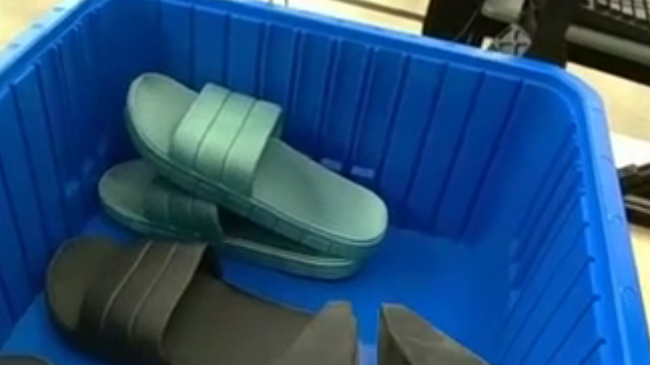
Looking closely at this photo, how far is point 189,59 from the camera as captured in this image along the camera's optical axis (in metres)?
0.603

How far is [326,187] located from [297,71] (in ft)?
0.357

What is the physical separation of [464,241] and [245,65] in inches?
10.79

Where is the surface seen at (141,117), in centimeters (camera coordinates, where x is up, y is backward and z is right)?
(5.5, -55.6, -15.7)

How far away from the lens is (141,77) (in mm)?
581

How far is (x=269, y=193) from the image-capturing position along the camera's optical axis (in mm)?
569

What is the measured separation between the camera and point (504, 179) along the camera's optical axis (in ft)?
1.958

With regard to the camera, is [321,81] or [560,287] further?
[321,81]

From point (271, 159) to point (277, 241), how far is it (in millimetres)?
75

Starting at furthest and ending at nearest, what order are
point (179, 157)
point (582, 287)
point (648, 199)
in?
point (648, 199)
point (179, 157)
point (582, 287)

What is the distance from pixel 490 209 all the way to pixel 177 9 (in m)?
0.341

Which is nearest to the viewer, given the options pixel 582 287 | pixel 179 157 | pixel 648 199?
pixel 582 287

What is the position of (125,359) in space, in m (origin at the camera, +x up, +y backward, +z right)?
(-0.134, -0.479, -0.151)

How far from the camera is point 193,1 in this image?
1.881ft

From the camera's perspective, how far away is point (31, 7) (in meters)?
2.385

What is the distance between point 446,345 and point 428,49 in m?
0.491

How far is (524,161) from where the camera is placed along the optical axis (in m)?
0.577

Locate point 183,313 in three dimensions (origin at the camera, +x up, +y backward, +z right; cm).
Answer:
(-10.5, -50.9, -11.3)

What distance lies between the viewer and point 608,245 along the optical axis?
0.399 metres

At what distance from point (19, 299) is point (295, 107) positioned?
0.948 feet

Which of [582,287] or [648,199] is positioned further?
[648,199]

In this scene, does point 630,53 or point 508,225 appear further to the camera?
point 630,53

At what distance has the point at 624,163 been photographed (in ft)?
2.651
